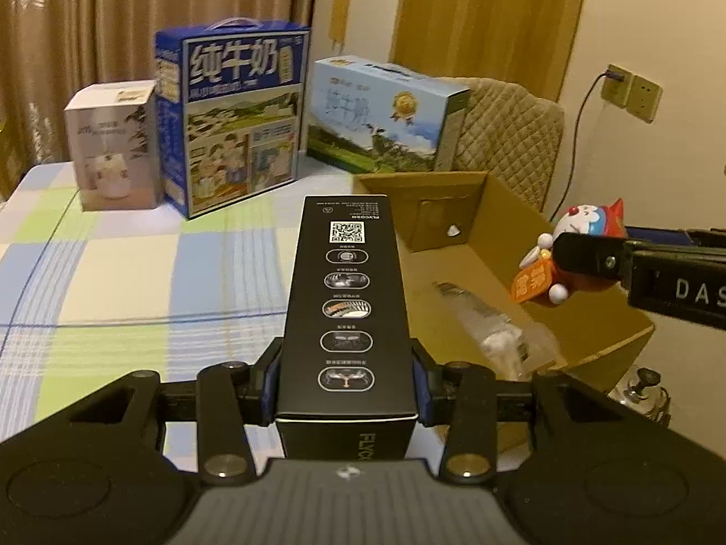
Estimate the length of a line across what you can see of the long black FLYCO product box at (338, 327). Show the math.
True size ≈ 4.1 cm
Endpoints: (285, 327), (407, 327)
Apparent size = 407 - 285 = 122 px
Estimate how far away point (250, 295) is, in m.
0.50
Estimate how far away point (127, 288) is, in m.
0.47
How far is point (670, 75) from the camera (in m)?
0.62
